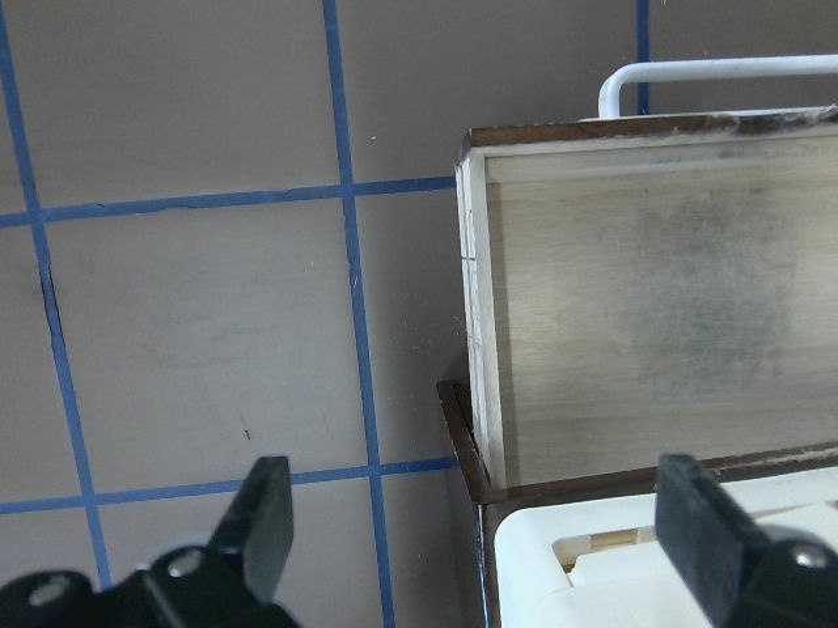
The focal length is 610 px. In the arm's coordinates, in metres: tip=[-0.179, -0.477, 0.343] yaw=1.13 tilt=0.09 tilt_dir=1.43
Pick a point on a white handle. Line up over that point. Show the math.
White handle: pixel (816, 64)
Where the gripper would land: (414, 285)
Offset right in the picture ~ 0.226 m
Offset up in the picture ~ 0.141 m
Picture right, in the arm's axes = (cos(yaw), sin(yaw)) = (cos(1.13), sin(1.13)) = (0.427, 0.904)
Picture up, in the arm's axes = (-sin(yaw), cos(yaw)) = (-0.904, 0.427)
Move = offset right * picture right + offset up * picture up = 0.226 * (0.427, 0.904) + 0.141 * (-0.904, 0.427) = (-0.031, 0.265) m
Target = tip + move = (-0.179, -0.477) + (-0.031, 0.265) = (-0.210, -0.212) m
Distance to move = sqrt((-0.031)**2 + 0.265**2) = 0.267 m
Already lined up (within 0.02 m)? 0.267 >= 0.02, so no
